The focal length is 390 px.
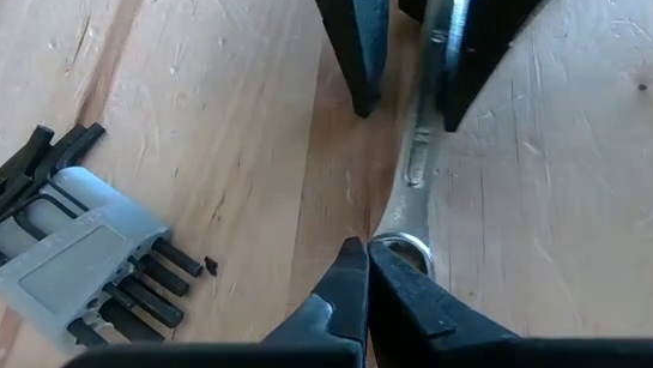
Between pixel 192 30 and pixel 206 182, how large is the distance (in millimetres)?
52

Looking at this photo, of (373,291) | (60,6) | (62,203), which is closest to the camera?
(373,291)

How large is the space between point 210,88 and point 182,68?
12 mm

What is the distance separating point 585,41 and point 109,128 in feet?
0.467

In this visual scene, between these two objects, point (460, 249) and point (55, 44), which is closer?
point (460, 249)

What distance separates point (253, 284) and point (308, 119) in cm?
4.8

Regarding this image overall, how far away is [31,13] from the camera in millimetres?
131

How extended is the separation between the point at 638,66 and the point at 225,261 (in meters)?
0.127

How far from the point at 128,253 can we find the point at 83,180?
0.027m

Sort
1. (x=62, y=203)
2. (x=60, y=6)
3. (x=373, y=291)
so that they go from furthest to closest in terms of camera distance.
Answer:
(x=60, y=6)
(x=62, y=203)
(x=373, y=291)

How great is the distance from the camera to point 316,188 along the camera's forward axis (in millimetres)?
105

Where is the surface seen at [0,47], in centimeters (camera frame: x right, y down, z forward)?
(-10.7, -4.5, 12.8)

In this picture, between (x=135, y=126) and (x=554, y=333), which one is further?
(x=135, y=126)

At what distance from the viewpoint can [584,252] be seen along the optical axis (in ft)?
0.313

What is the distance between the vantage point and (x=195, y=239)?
0.341 ft

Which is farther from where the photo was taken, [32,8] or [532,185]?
[32,8]

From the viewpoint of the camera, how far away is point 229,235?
0.339 ft

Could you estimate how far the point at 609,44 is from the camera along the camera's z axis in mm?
112

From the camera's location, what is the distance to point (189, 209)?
107 millimetres

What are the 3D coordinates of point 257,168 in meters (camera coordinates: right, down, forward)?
(-0.019, -0.004, 0.108)

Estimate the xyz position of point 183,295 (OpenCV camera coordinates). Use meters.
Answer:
(-0.037, 0.029, 0.100)

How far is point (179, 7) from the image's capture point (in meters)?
0.127

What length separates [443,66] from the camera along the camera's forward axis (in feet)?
0.365
